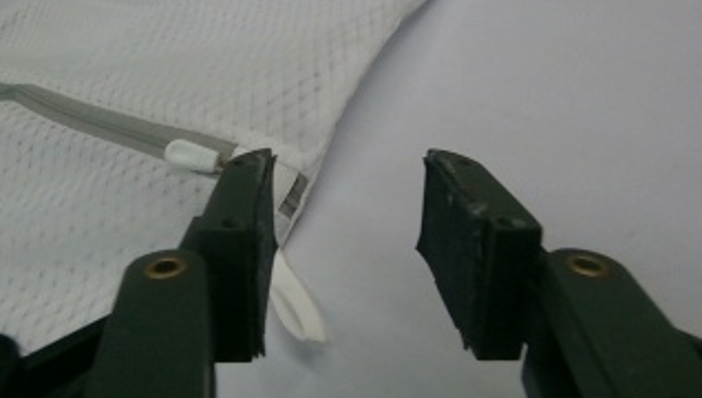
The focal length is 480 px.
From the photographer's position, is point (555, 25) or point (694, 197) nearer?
point (694, 197)

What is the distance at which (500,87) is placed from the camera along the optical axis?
0.209m

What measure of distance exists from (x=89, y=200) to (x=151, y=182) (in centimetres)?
2.7

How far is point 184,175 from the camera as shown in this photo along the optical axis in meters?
0.190

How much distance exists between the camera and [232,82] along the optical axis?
0.232 metres

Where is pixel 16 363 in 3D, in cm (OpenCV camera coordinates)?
(-3.9, 1.9, 5.5)

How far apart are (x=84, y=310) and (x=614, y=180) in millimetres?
186

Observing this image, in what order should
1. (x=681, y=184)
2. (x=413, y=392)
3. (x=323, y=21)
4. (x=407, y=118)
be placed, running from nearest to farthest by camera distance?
1. (x=413, y=392)
2. (x=681, y=184)
3. (x=407, y=118)
4. (x=323, y=21)

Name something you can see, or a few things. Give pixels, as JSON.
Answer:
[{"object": "zipper slider", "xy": [190, 153]}]

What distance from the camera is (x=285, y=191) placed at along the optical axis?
180mm

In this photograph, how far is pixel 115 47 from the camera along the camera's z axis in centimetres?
27.6

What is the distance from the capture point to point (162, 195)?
0.612ft

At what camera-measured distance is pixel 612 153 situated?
0.576ft

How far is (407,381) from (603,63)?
0.161 meters

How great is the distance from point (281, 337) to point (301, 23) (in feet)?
0.596

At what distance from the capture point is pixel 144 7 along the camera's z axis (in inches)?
12.18

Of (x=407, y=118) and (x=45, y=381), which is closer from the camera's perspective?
(x=45, y=381)

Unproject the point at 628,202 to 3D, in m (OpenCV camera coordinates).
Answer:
(0.090, 0.001, 0.161)
